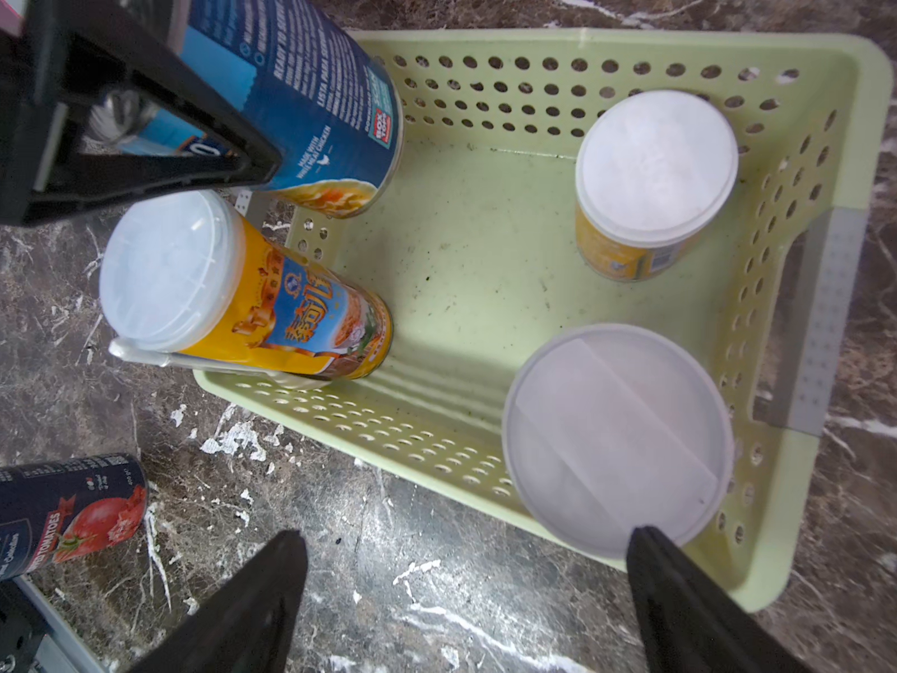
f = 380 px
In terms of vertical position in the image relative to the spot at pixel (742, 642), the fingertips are further up.
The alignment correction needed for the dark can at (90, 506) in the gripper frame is 287 millimetres left and 149 millimetres down.
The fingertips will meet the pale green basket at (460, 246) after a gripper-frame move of 3 millimetres left, 21 millimetres up and 206 millimetres forward.
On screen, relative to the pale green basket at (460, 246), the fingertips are lower.
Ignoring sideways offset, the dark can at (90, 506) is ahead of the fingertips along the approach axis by 139 millimetres.
